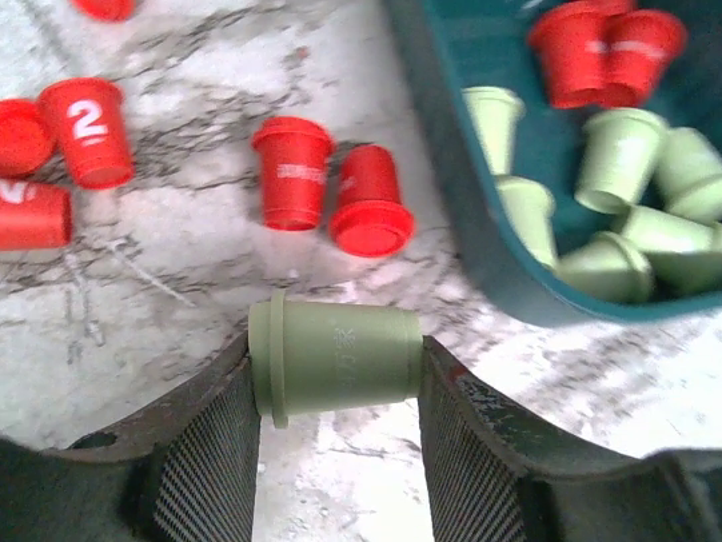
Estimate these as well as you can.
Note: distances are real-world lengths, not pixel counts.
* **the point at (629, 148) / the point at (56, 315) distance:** 261 mm
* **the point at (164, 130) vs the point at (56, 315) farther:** the point at (164, 130)
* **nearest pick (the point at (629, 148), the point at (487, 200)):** the point at (487, 200)
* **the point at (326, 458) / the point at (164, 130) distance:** 166 mm
